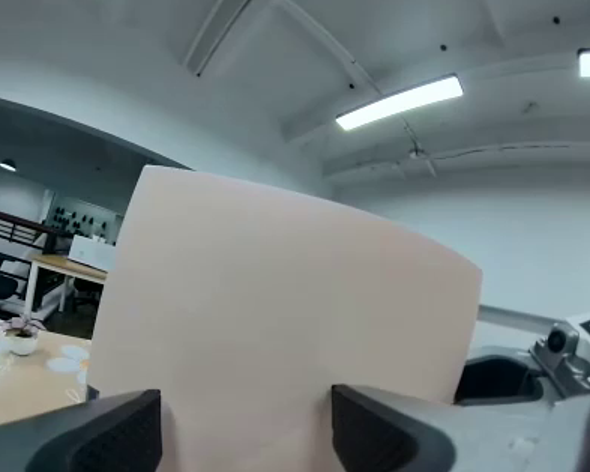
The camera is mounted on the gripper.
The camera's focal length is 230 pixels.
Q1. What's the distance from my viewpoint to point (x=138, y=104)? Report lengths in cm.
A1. About 200 cm.

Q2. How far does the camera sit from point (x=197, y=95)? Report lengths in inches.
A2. About 97 in.

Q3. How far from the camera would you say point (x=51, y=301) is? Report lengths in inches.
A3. About 63 in.

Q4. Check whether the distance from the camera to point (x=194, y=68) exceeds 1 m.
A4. Yes.

